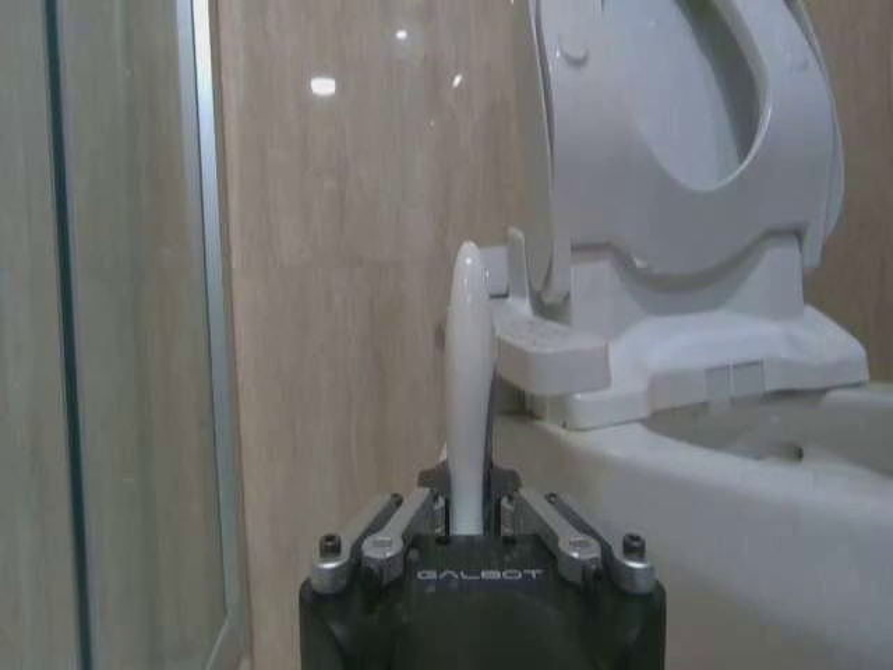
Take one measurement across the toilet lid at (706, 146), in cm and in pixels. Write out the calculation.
True span ≈ 39.6 cm
Edges: (524, 151), (838, 143)
Span in the image = sqrt((838 - 524)^2 + (151 - 143)^2) = 314 px
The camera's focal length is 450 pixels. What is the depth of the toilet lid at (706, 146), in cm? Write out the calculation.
Distance = focal length * true span / span in the image = 450 * 39.6 / 314 = 56.8 cm
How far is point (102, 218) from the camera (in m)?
0.442
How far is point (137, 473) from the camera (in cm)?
54.6
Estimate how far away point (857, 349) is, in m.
0.527
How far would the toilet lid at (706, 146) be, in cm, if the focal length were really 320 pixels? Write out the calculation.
Distance = focal length * true span / span in the image = 320 * 39.6 / 314 = 40.4 cm
